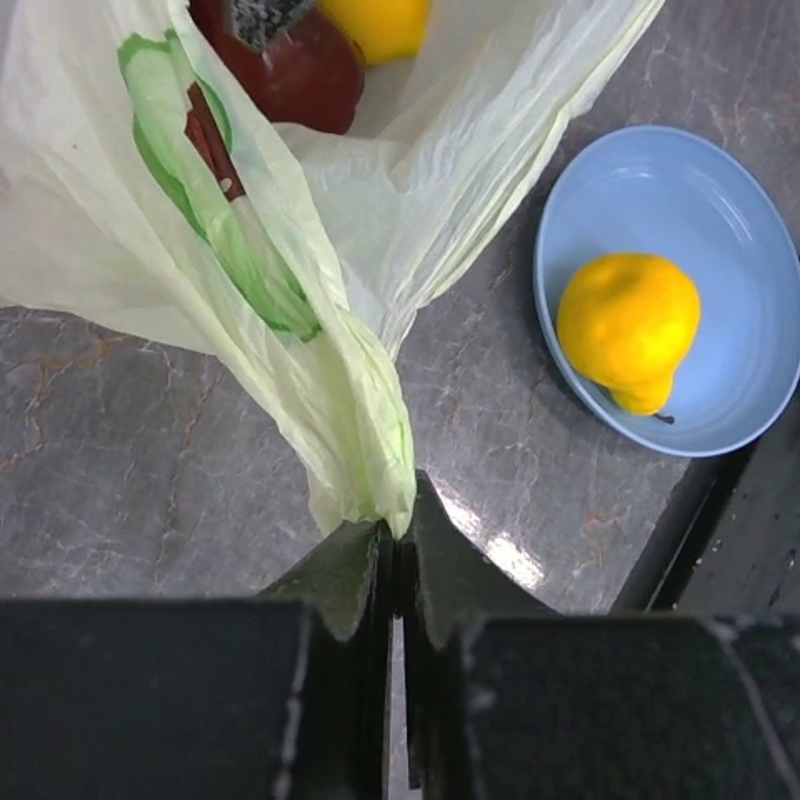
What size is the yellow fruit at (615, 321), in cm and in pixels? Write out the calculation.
Physical span ~ 6.8 cm
Edges: (561, 298), (687, 353)
Span in the image = sqrt((687 - 561)**2 + (353 - 298)**2) = 137 px
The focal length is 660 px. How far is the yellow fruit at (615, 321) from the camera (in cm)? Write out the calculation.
Distance from the camera = focal length * physical span / span in the image = 660 * 6.8 / 137 = 32.8 cm
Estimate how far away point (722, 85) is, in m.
0.454
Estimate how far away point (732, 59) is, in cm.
46.0
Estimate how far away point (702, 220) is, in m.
0.418
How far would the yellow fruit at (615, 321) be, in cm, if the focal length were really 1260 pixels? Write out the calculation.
Distance from the camera = focal length * physical span / span in the image = 1260 * 6.8 / 137 = 62.5 cm
